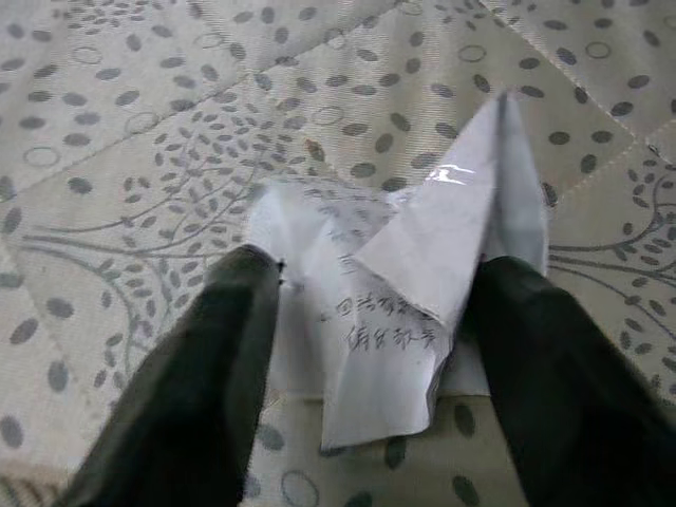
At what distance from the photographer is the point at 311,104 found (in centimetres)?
15.4

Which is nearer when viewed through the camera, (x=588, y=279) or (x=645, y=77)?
(x=588, y=279)

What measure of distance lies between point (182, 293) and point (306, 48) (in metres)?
0.104

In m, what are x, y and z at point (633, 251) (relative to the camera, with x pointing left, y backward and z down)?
(-0.089, -0.129, 0.000)

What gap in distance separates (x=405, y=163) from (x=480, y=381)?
7.5 cm

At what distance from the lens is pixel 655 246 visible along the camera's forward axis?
0.131 m

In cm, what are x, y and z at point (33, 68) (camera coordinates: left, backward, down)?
(11.2, -15.9, -6.7)

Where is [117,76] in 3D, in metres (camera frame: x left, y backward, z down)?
(0.081, -0.159, -0.064)

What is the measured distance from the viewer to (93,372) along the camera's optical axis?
11.4 centimetres

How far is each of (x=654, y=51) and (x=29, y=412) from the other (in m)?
0.241

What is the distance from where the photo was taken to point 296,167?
0.143m

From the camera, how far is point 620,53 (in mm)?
168

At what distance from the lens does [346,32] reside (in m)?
0.168

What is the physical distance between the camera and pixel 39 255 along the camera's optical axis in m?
0.128

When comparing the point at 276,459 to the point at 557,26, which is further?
the point at 557,26

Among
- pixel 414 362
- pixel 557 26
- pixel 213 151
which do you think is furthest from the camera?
pixel 557 26

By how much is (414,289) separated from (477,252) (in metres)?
0.016

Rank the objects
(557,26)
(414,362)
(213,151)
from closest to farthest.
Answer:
1. (414,362)
2. (213,151)
3. (557,26)

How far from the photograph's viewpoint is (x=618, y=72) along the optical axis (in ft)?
0.536

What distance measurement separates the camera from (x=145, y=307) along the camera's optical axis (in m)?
0.122

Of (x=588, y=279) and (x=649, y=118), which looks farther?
(x=649, y=118)

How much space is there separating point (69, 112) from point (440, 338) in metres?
0.147

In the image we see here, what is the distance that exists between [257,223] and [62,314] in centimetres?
5.9
